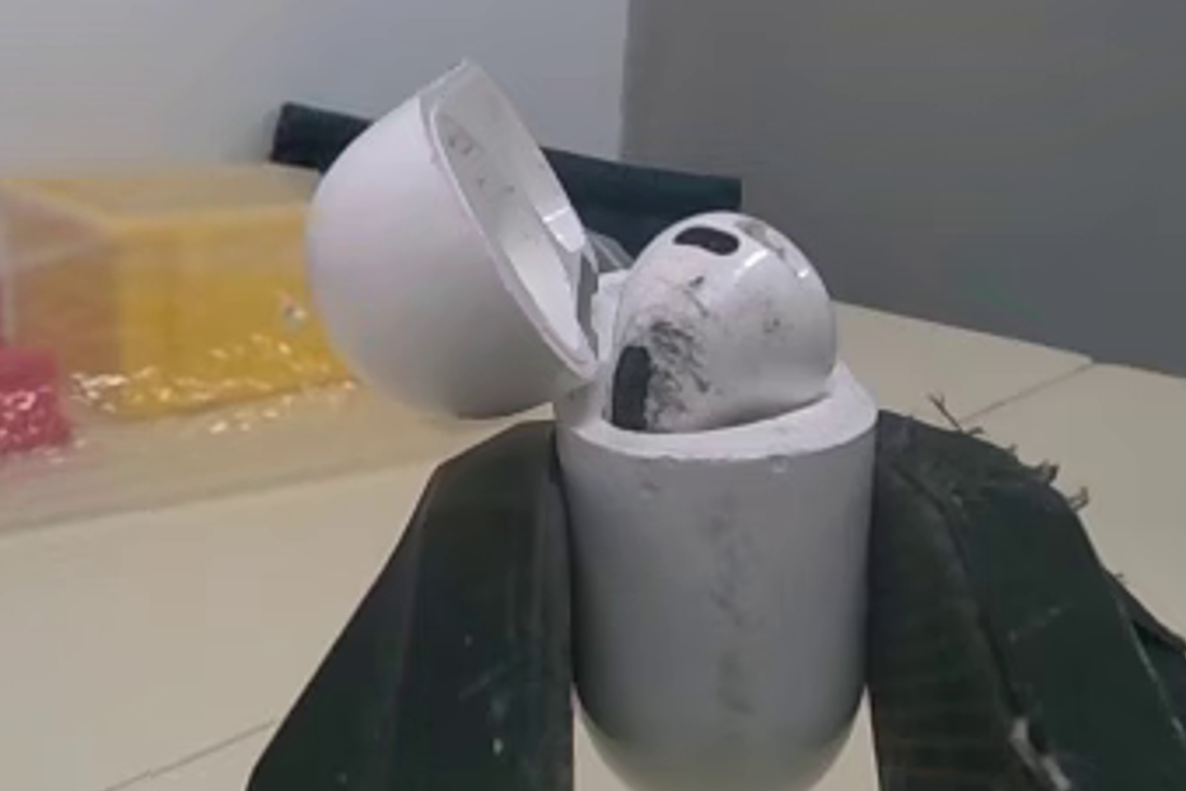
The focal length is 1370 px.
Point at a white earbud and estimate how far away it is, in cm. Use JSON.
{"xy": [725, 337], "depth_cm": 8.3}
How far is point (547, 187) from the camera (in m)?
0.092
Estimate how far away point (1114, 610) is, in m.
0.069
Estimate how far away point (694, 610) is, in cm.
8.1
